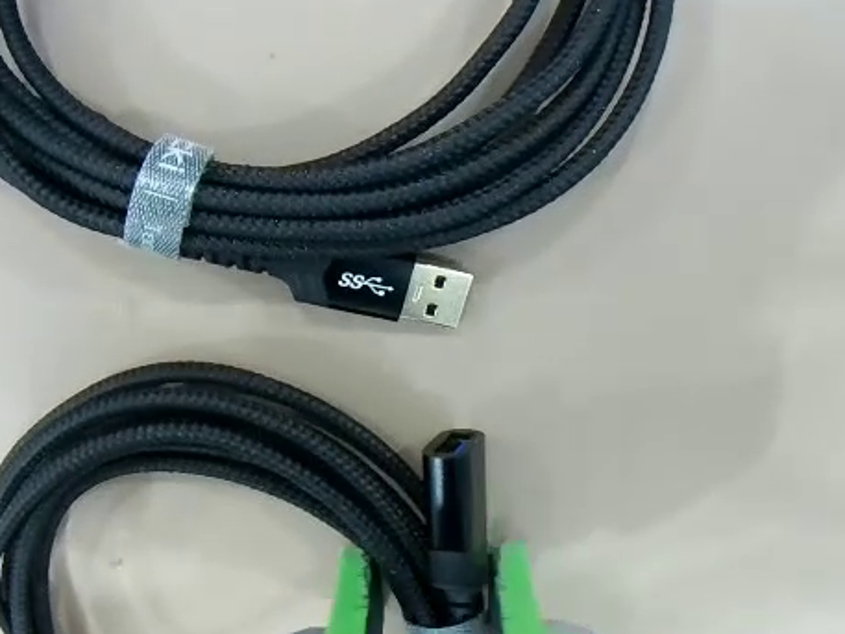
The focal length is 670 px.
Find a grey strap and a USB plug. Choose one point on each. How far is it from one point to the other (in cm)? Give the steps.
Grey strap: pixel (169, 178), depth ≈ 10.2 cm
USB plug: pixel (381, 289), depth ≈ 12.6 cm
Difference in the image plane ≈ 3.8 cm
Depth difference = 12.6 - 10.2 = 2.4 cm
Total distance = √(difference in the image plane² + depth difference²) = √(3.8² + 2.4²) = 4.5 cm
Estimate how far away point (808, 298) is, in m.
0.139
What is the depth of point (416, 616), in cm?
14.2
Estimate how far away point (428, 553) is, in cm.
13.8
